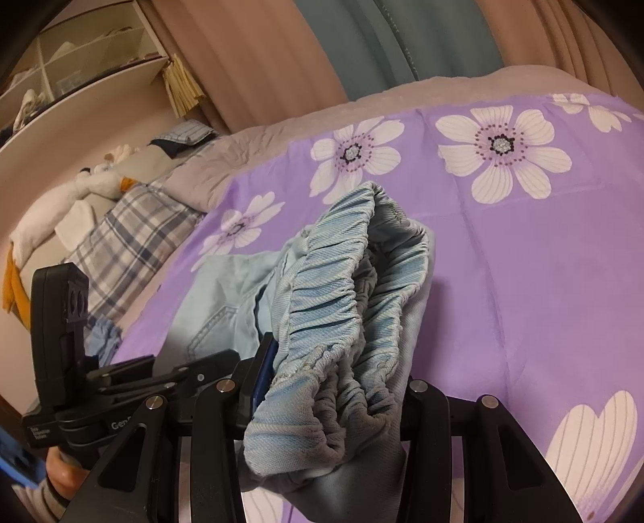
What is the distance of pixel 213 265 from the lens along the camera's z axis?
0.756ft

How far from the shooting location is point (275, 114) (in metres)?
1.160

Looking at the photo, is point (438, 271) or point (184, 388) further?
point (438, 271)

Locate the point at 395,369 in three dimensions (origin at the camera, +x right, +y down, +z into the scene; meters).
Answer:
(0.028, 0.035, 0.086)

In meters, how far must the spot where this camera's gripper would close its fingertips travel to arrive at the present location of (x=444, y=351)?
0.091

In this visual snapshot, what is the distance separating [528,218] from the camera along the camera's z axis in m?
0.192

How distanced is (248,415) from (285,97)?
4.673ft

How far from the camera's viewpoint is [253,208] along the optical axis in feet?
1.942

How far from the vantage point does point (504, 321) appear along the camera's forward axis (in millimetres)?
144

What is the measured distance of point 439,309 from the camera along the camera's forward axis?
0.597 ft

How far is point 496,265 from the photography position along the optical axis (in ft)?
0.592

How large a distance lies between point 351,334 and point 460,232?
21.3 centimetres

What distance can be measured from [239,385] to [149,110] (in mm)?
1768

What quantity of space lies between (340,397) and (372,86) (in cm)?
124.4

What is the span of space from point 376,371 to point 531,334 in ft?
0.439

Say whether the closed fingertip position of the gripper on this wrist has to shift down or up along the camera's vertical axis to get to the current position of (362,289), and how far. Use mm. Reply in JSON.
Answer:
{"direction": "up", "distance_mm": 31}

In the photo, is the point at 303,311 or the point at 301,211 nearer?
the point at 303,311

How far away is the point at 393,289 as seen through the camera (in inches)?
4.14

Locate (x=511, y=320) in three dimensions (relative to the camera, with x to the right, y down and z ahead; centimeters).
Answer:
(14.0, 3.3, 14.1)

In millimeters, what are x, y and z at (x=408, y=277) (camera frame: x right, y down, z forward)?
(38, 1, 104)

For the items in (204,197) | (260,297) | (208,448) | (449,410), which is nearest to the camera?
(208,448)

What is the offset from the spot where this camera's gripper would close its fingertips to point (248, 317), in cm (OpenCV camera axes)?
(-5.2, -0.7, 3.8)

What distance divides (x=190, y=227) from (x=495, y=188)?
848mm

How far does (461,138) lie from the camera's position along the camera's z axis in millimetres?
300

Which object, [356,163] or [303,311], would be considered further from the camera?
[356,163]

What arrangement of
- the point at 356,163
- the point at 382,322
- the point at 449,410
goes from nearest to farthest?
the point at 449,410, the point at 382,322, the point at 356,163

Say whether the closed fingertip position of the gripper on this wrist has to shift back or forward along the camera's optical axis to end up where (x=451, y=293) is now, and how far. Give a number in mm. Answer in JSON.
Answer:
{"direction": "forward", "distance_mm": 57}
